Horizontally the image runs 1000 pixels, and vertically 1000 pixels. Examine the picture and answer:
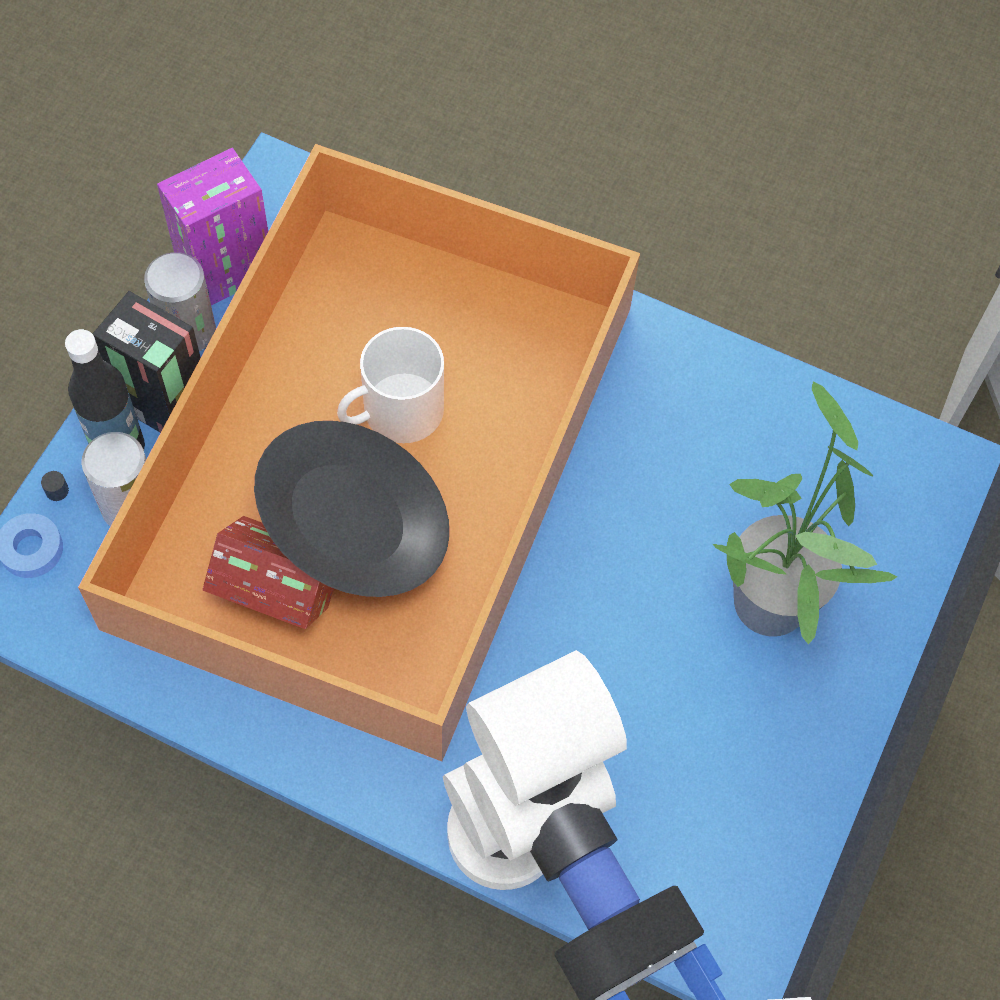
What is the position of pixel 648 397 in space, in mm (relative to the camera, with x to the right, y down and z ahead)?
(173, -119, 2037)

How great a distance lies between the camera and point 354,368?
2.040 metres

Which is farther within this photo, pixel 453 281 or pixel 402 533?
pixel 453 281

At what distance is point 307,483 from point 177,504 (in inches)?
6.69

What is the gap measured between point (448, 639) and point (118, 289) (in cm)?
118.3

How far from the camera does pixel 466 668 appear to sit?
1.763m

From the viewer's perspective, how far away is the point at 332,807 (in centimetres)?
181.7

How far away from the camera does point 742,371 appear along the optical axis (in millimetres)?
2056

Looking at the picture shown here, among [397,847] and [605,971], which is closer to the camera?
[605,971]

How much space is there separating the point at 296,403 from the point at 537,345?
0.290 metres

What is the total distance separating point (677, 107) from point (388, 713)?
1584mm

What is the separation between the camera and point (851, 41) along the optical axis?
308.0cm

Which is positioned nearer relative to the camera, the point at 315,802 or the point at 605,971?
the point at 605,971

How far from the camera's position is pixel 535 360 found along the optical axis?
6.729 feet

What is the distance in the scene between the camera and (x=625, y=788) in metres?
1.835

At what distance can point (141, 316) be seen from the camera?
1.874 meters

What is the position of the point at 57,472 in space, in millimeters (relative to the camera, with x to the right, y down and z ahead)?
(-492, -31, 1947)
